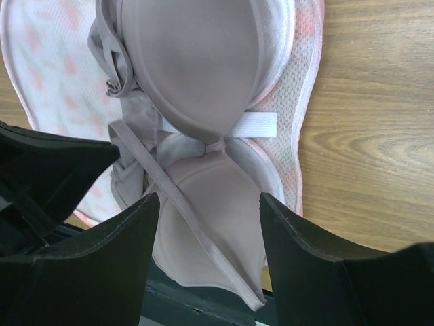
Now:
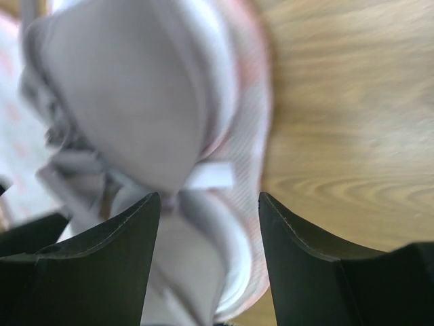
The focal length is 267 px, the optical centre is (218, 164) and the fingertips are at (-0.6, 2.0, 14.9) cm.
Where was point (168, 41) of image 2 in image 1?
out of view
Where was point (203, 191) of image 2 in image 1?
[247, 138]
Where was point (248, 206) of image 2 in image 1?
[286, 158]
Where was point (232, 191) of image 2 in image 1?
[274, 142]
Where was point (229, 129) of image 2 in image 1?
[280, 77]
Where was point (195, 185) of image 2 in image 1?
[241, 133]
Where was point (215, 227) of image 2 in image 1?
[255, 174]
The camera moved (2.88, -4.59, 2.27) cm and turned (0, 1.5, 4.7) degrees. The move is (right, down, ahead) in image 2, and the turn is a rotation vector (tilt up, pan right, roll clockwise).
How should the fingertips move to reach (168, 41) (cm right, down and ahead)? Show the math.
Same point in image 1: out of view, so can't triangulate
Depth ≈ 16.2 cm
Right of the camera = (x − centre x) × depth / focal length = (168 − 218) × 16.2 / 267 = -3.0 cm
Down from the camera = (y − centre y) × depth / focal length = (41 − 164) × 16.2 / 267 = -7.5 cm
From the fingertips = (right, down, depth) − fingertips = (-3.0, -7.5, 16.2) − (-0.6, 2.0, 14.9) = (-2.4, -9.5, 1.3) cm
If I closed now, would that point be between the fingertips? no
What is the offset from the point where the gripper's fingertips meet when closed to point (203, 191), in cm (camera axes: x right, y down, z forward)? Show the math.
Same point in image 1: (247, 138)
Lens distortion: small
Corrected for the turn = (247, 138) rotated by (0, -1.5, -4.7) degrees = (238, 136)
Parallax in y = 136 − 191 = -55 px
Pixels from centre = 136 − 164 = -28 px
Depth = (focal length × move down − pixels from centre × move ahead) / parallax = (267 × (-4.59) − (-28) × 2.27) / (-55) = (-1225.53 − (-63.56)) / (-55) = -1161.97 / (-55) = 21.1 cm
Right of the camera = (x − centre x) × depth / focal length = (203 − 218) × 21.1 / 267 = -1.2 cm
Down from the camera = (y − centre y) × depth / focal length = (191 − 164) × 21.1 / 267 = 2.1 cm
From the fingertips = (right, down, depth) − fingertips = (-1.2, 2.1, 21.1) − (-0.6, 2.0, 14.9) = (-0.6, 0.1, 6.2) cm
If I closed now, would that point be between the fingertips? no
